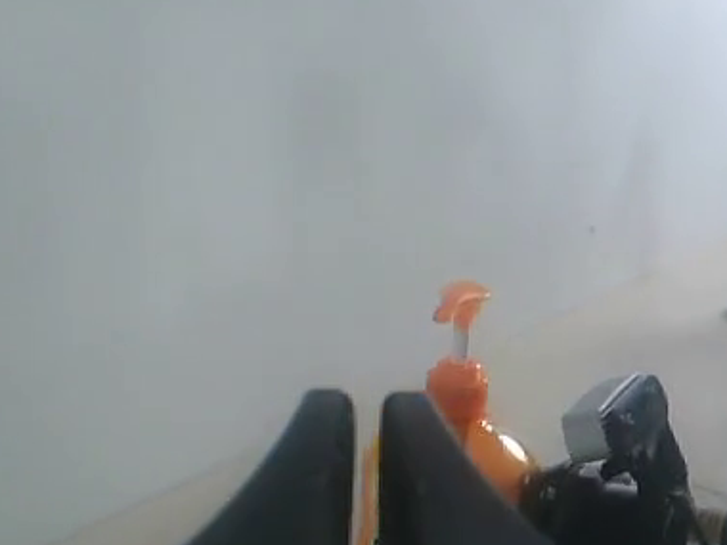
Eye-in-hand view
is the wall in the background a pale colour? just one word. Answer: yes
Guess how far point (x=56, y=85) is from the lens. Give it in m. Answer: 0.703 m
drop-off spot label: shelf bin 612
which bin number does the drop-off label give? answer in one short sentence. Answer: the label says bin 612.
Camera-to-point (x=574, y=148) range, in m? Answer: 1.306 m
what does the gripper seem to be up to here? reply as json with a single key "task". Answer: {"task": "probably reaching toward or handling items on a surface by a wall"}
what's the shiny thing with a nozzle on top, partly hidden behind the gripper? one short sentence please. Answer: it looks like a pump bottle, the sort used for soap.
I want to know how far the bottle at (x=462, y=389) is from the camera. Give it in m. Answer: 0.514 m
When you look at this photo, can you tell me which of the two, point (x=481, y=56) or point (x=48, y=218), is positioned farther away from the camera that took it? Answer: point (x=481, y=56)
